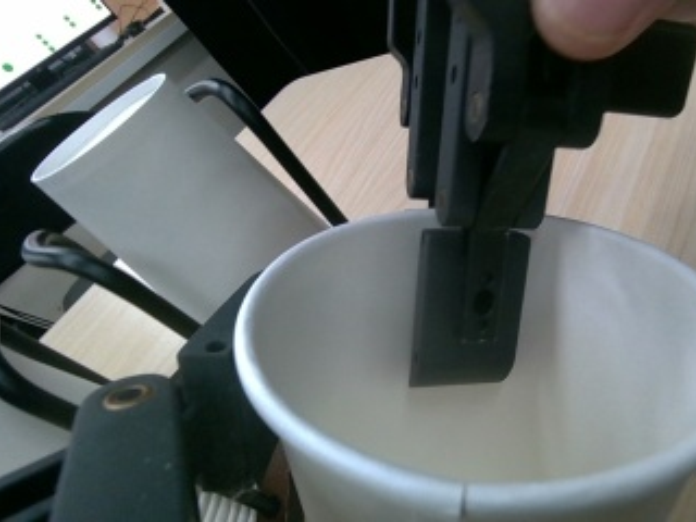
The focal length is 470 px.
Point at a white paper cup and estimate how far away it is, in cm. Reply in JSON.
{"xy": [148, 175], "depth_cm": 14.5}
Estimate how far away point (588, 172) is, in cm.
24.6
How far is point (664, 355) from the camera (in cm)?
7.8
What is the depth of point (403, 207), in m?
0.306
